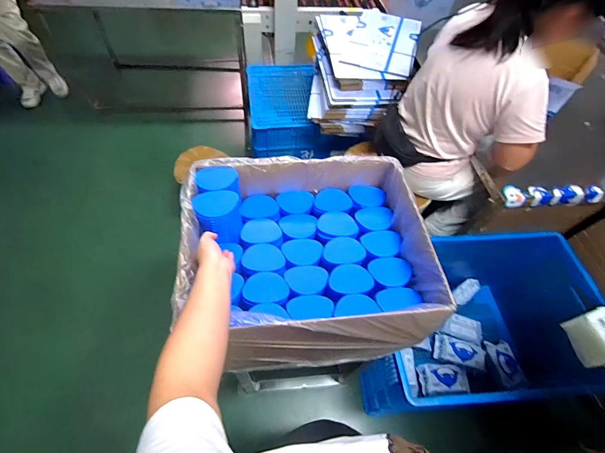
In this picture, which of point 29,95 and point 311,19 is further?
point 29,95

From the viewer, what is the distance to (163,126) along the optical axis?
8.344 feet

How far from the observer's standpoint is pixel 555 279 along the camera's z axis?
4.025 feet

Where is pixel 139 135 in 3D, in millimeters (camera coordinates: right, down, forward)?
(-1344, -749, 2513)

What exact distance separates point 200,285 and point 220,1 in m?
1.927

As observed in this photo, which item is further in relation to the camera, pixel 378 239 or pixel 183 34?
pixel 183 34

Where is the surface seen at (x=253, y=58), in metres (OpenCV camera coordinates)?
(-0.291, -1.001, 1.819)

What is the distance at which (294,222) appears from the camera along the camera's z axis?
766mm

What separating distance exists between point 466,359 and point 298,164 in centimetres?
114.7

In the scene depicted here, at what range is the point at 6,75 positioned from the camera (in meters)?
1.958

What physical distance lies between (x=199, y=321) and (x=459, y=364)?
126.9 cm

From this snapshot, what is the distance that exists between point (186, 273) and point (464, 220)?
115.2 centimetres

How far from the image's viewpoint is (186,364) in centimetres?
39.6

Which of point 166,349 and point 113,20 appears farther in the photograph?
point 113,20

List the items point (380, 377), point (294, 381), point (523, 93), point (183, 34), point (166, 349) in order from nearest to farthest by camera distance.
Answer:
point (166, 349) → point (523, 93) → point (380, 377) → point (294, 381) → point (183, 34)

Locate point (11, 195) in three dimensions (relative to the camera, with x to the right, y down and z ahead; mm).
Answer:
(-2023, -215, 2100)

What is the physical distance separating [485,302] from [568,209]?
603 millimetres

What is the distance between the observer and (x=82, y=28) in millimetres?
2069

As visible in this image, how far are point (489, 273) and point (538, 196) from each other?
1.985ft

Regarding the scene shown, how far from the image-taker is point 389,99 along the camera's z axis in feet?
4.040

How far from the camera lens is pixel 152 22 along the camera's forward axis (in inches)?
88.58

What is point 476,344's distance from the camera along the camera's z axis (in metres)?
1.354

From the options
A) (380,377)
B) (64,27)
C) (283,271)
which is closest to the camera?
(283,271)
